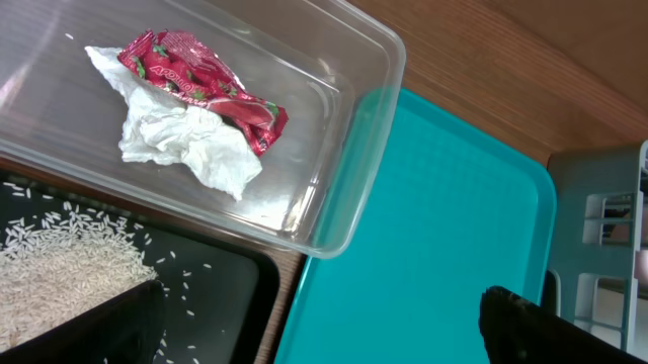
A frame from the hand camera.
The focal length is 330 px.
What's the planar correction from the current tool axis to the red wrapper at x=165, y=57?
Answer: left 12.2cm; up 4.9cm
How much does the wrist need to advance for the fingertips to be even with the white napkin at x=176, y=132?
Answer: approx. 17.7cm
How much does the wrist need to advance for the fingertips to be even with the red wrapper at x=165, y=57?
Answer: approx. 19.7cm
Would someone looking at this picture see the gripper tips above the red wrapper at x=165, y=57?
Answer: no
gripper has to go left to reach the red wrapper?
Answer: yes
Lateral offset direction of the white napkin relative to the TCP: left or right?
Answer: left
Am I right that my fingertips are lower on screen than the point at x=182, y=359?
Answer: no
